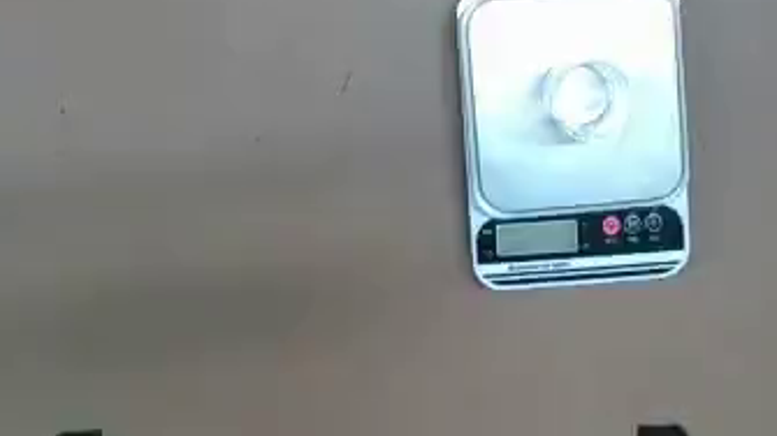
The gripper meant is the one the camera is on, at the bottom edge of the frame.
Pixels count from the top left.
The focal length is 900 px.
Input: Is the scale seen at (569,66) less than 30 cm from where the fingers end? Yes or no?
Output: no
